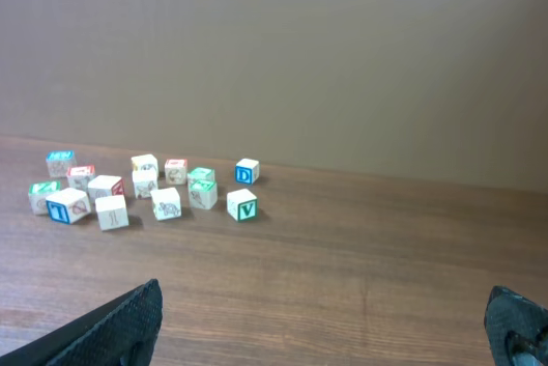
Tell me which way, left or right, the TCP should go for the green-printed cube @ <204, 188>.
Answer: Left, no doubt.
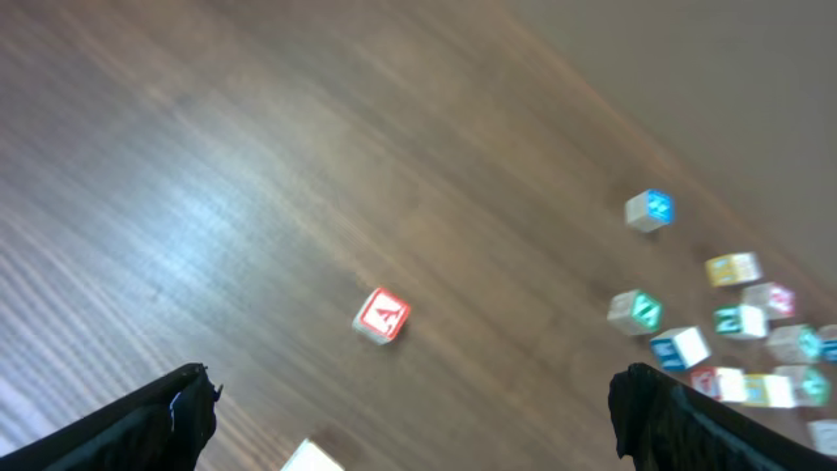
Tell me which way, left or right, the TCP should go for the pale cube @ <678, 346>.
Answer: Right, no doubt.
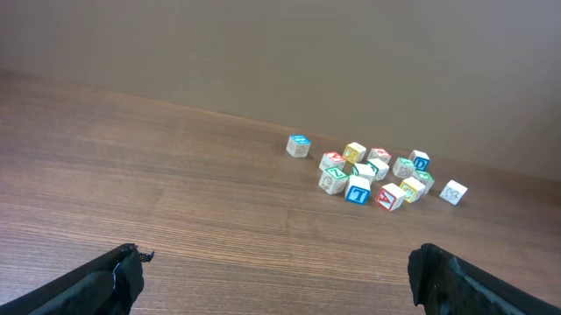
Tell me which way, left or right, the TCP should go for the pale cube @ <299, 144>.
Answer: Right, no doubt.
